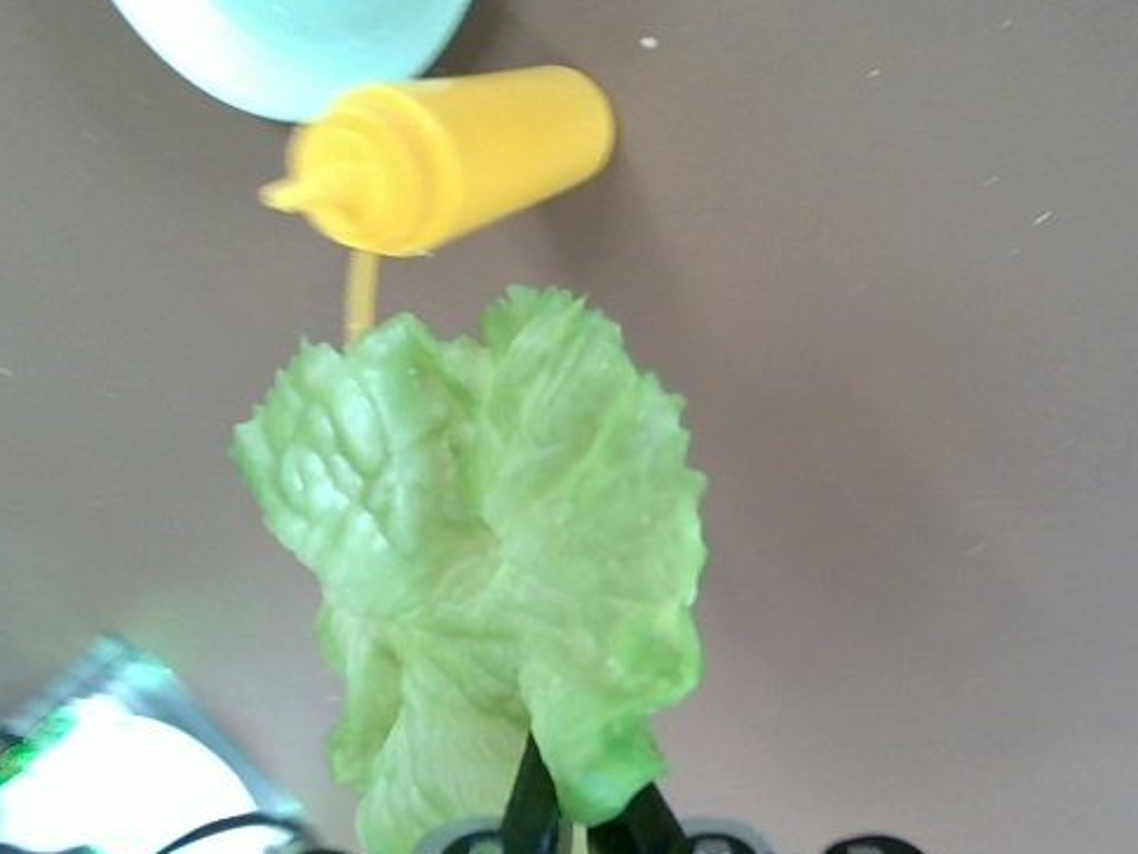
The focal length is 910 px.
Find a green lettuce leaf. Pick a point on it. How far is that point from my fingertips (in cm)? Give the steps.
Where the fingertips would meet: at (596, 787), depth: about 16.4 cm
Green lettuce leaf: at (486, 498), depth: about 15.9 cm
Ahead = object depth - fingertip depth = 15.9 - 16.4 = -0.5 cm
Right of the fingertips: about -1.9 cm
Down from the fingertips: about -5.2 cm
Straight-line distance = sqrt(ahead^2 + right^2 + down^2) = sqrt((-0.5)^2 + (-1.9)^2 + (-5.2)^2) = 5.6 cm
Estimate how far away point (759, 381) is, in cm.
39.8
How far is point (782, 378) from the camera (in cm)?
39.4
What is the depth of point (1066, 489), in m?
0.378
